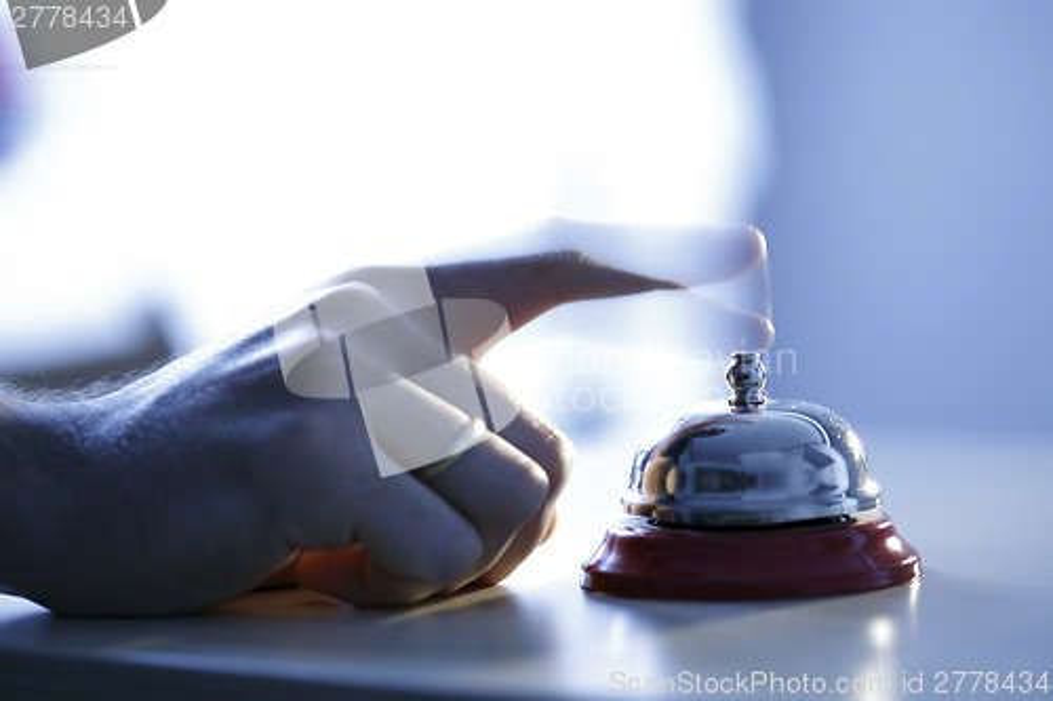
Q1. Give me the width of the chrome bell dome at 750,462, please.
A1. 6.0 cm

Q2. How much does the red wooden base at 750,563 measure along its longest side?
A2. 8.3 cm

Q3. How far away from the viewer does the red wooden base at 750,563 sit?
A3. 44.9 cm

